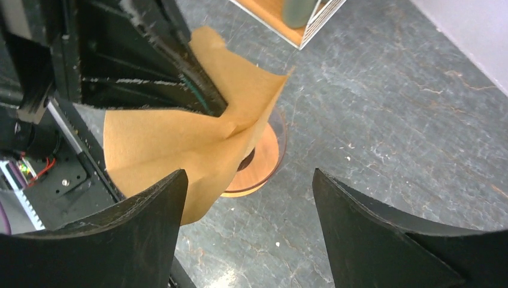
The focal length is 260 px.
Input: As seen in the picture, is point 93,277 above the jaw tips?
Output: No.
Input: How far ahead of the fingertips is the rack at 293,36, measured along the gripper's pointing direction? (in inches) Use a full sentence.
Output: Only counting the approach direction, the rack at 293,36 is forward of the fingertip plane by 16.5 inches.
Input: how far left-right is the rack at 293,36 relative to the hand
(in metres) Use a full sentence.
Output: The lateral move that lines the hand up with the rack at 293,36 is 0.088 metres to the right.
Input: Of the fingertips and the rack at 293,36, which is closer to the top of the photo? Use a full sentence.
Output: The rack at 293,36 is closer to the top edge than the fingertips.
